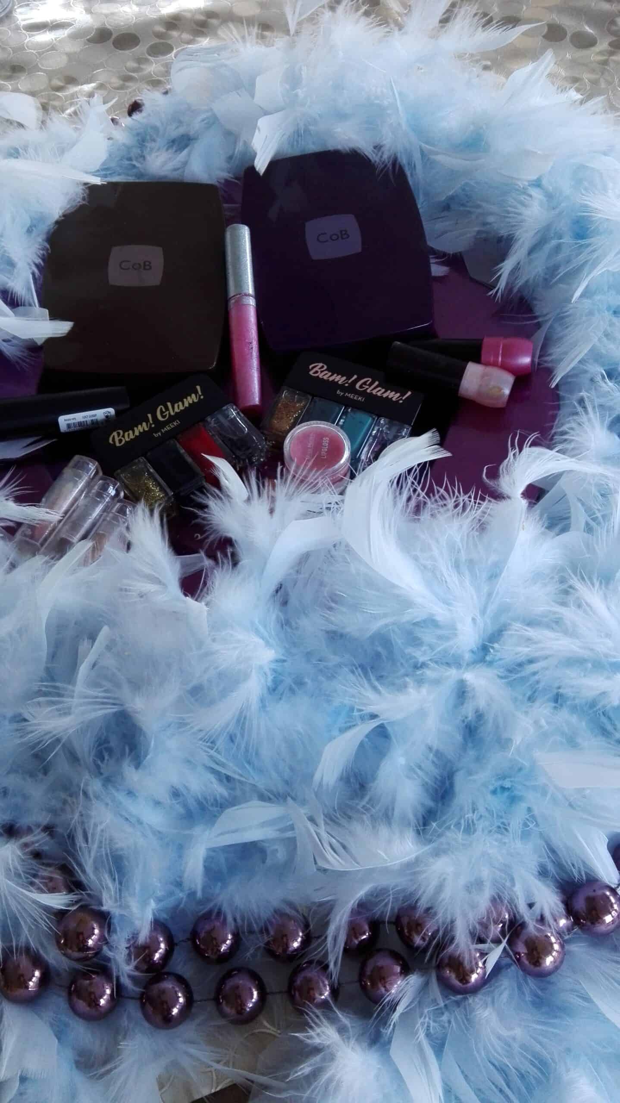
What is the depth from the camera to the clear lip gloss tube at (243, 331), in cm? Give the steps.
Edge pixels: (237, 224), (248, 415)
Physical size across the line of sight ≈ 10.7 cm
Size in pixels = √((248 - 237)² + (415 - 224)²) = 191 px
Focal length ≈ 790 px
Depth = focal length × physical size / size in pixels = 790 × 10.7 / 191 = 44.3 cm
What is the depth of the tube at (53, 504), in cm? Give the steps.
Edge pixels: (92, 459), (20, 553)
Physical size across the line of sight ≈ 5.8 cm
Size in pixels = √((92 - 20)² + (553 - 459)²) = 118 px
Depth = focal length × physical size / size in pixels = 790 × 5.8 / 118 = 38.8 cm
